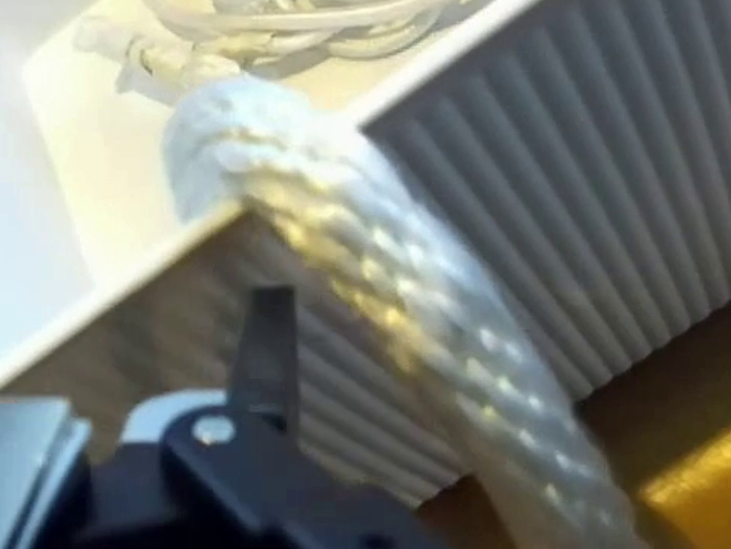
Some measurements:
* **depth reading for the spot at column 2, row 86:** 44.0 centimetres
* **the spot at column 45, row 20 distance to camera:** 46.4 centimetres
* **3D distance between the spot at column 43, row 29 and the spot at column 2, row 86:** 4.0 centimetres
* **camera range to the spot at column 43, row 29:** 46.7 centimetres
